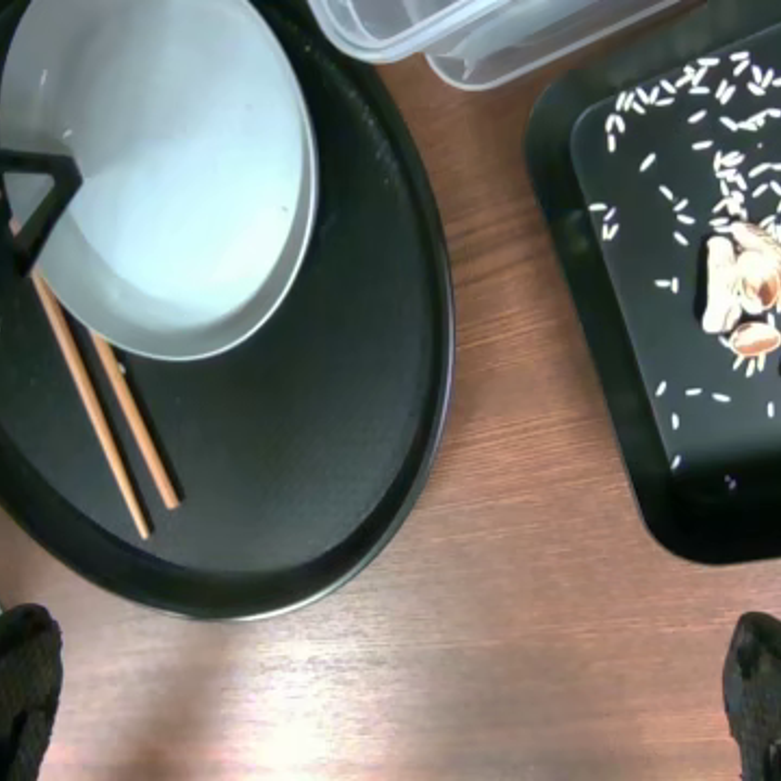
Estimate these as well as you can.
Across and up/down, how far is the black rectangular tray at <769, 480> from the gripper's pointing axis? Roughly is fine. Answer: right by 15 cm, down by 8 cm
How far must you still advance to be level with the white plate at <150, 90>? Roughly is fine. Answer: roughly 30 cm
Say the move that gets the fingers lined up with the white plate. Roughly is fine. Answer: left by 12 cm, up by 6 cm
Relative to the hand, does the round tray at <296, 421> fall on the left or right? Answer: left
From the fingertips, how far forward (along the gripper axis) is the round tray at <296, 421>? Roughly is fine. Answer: roughly 25 cm
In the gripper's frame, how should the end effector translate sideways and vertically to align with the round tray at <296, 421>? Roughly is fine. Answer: left by 5 cm, down by 10 cm
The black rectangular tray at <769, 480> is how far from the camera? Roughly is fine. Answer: roughly 28 cm
